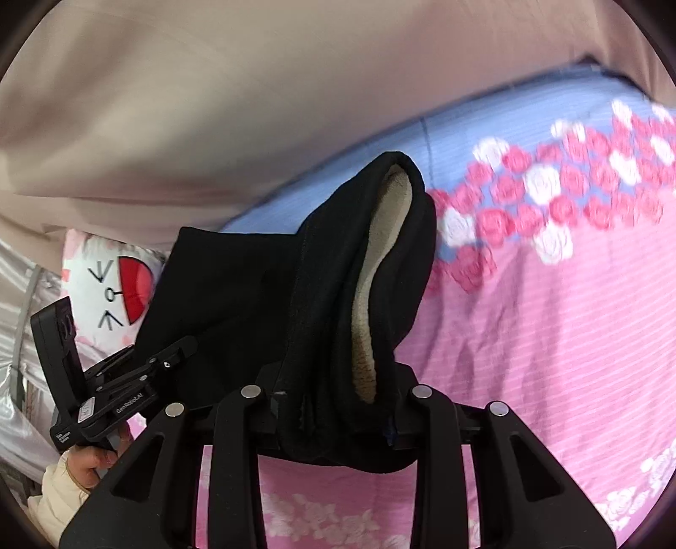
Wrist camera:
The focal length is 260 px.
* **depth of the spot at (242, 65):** 4.9 inches
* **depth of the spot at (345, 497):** 5.7 inches
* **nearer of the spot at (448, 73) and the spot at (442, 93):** the spot at (448, 73)
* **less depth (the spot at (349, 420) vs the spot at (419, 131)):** the spot at (349, 420)
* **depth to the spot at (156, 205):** 12.9 inches
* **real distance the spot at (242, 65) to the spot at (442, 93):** 6.2 inches
